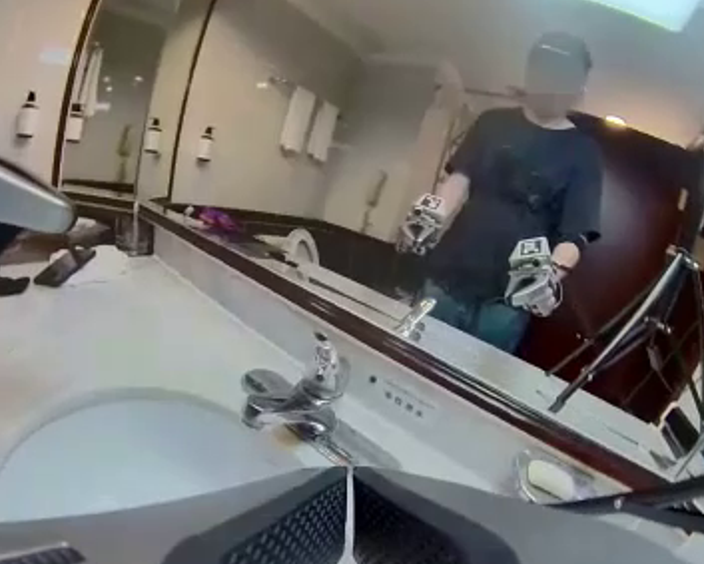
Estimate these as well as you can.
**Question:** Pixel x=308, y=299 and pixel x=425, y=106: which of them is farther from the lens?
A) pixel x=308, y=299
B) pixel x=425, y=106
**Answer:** B

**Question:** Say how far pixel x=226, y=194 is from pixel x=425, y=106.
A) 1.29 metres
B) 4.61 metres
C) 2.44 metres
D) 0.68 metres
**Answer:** A

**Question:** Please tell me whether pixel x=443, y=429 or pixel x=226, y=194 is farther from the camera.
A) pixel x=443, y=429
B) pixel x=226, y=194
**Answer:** B

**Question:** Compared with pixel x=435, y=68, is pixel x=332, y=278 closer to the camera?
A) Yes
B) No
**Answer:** A

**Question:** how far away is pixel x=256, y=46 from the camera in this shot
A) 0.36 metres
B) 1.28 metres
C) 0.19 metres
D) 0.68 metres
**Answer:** B

